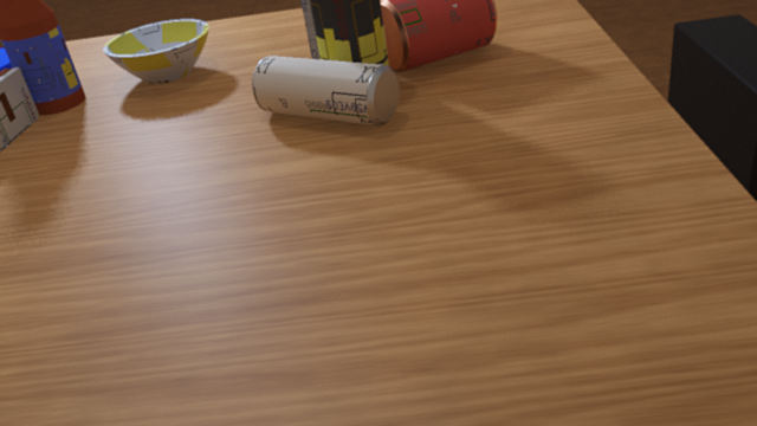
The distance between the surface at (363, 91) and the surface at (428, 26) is 14 centimetres.
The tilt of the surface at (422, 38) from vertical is 3 degrees.
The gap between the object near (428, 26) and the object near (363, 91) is 7 centimetres.
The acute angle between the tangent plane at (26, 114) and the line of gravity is 0 degrees.
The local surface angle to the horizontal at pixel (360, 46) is 90 degrees.
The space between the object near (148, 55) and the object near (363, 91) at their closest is 14 centimetres.
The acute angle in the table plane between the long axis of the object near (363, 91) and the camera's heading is 55 degrees.
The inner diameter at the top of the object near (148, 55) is 11 centimetres.
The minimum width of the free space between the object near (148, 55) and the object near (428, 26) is 19 centimetres.
